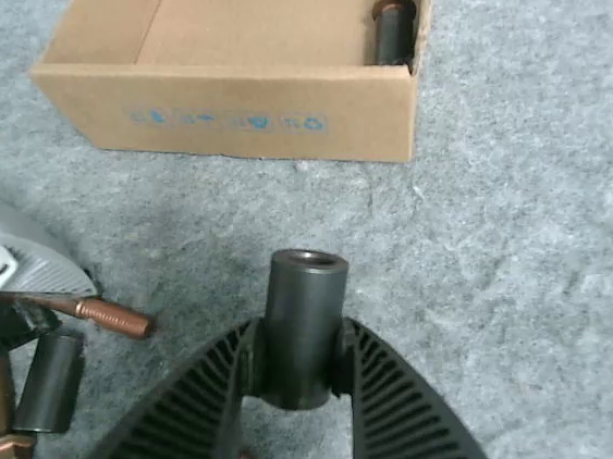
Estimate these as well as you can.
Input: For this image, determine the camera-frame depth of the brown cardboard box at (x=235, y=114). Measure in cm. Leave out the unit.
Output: 20
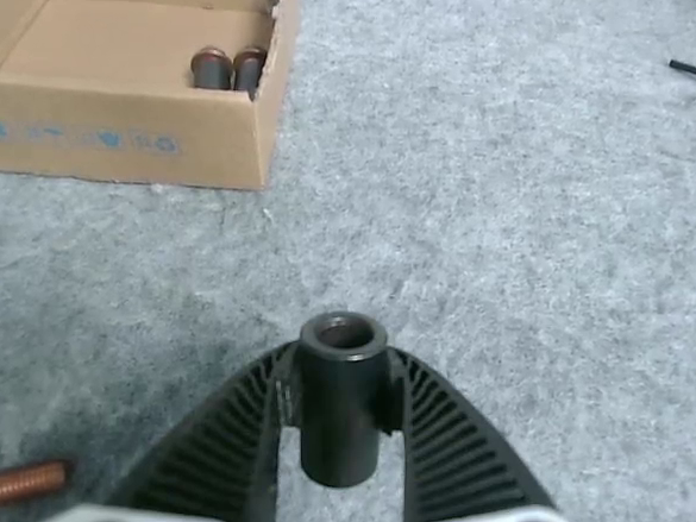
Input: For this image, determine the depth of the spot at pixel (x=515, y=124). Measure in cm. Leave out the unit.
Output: 28
